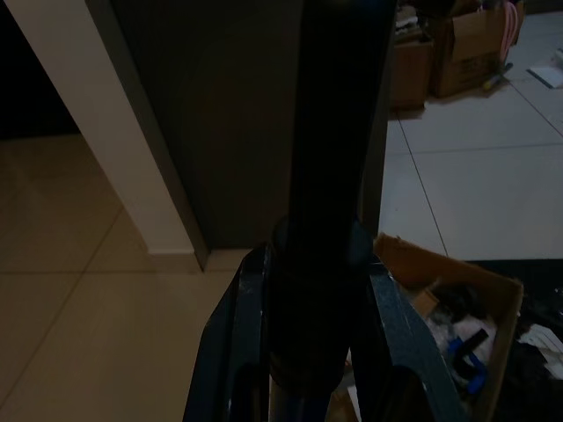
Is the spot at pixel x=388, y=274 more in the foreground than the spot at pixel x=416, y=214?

Yep

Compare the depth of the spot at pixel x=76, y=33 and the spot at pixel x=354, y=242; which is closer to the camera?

The spot at pixel x=354, y=242

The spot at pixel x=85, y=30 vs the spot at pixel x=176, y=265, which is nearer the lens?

The spot at pixel x=85, y=30

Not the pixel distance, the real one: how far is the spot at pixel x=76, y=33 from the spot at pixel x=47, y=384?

Approx. 31 inches

